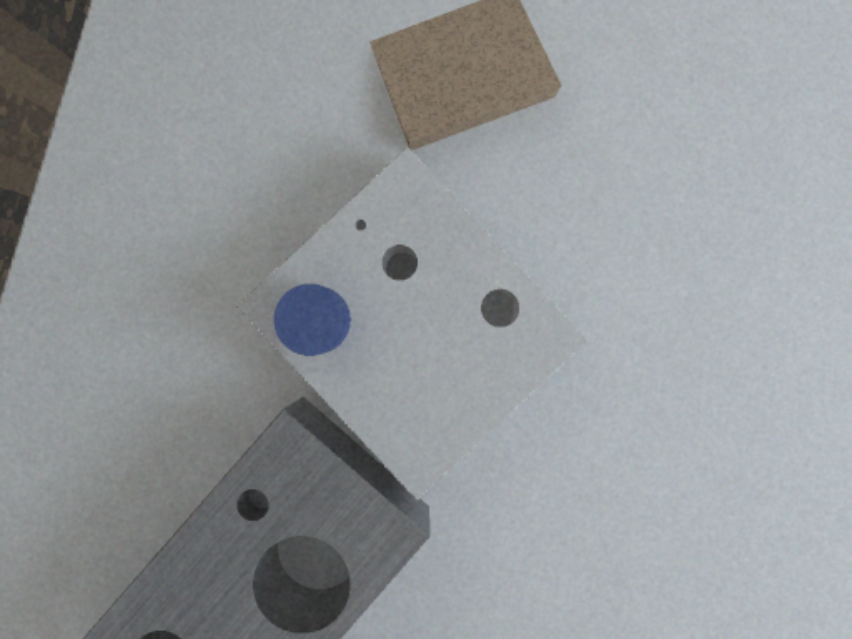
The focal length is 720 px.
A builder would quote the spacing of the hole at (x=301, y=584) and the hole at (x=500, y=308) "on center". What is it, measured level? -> ~12.9 cm.
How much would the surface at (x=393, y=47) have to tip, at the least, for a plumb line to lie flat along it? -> ~73°.
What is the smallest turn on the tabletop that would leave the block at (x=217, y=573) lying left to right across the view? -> ~49°.
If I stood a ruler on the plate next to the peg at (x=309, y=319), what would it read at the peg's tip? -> ~1.7 cm.
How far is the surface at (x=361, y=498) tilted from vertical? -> ~90°.
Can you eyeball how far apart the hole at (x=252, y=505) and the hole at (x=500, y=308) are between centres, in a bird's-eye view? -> ~12.0 cm.
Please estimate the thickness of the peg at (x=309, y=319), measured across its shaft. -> ~2.7 cm.
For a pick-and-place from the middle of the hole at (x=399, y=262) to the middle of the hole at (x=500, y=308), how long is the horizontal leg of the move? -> ~4.4 cm.
